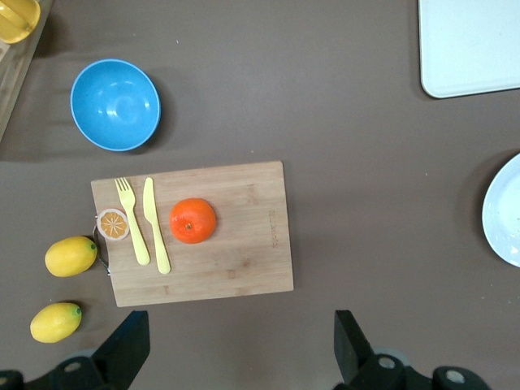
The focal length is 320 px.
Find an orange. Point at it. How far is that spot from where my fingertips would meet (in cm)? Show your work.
Where the fingertips would meet: at (242, 317), depth ≈ 16.4 cm
Orange: at (192, 217), depth ≈ 49.4 cm
Ahead = object depth - fingertip depth = 49.4 - 16.4 = 33.0 cm
Right of the fingertips ≈ -10.0 cm
Down from the fingertips ≈ -3.3 cm
Total distance = √(ahead² + right² + down²) = √(33.0² + (-10.0)² + (-3.3)²) = 34.6 cm
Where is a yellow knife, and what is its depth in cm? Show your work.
Location: (149, 198)
Opposite edges: (145, 182), (164, 273)
Size in pixels = √((164 - 145)² + (273 - 182)²) = 93 px
Actual size ≈ 16.7 cm
Depth = focal length × actual size / size in pixels = 320 × 16.7 / 93 = 57.5 cm
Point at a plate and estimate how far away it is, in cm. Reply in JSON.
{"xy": [500, 210], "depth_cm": 55.4}
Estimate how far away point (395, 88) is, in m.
0.523
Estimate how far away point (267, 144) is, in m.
0.539
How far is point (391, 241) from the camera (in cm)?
57.2
